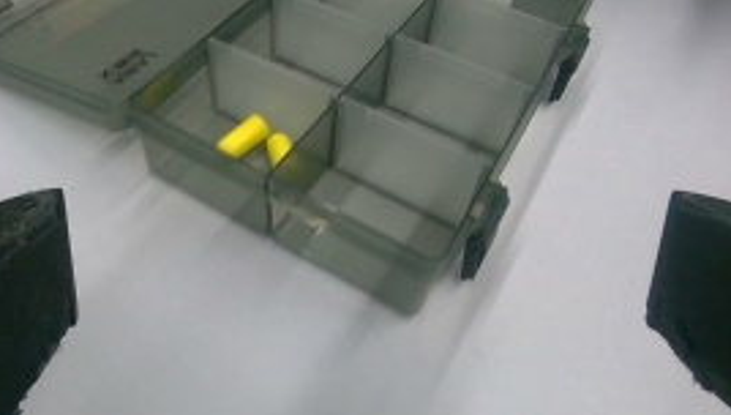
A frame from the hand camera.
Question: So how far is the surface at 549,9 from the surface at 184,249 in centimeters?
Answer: roughly 22.2 cm

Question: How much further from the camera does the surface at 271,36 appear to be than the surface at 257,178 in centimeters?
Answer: roughly 8.6 cm

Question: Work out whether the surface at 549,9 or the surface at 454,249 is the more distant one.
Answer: the surface at 549,9

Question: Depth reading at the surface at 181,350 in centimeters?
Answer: roughly 20.5 cm

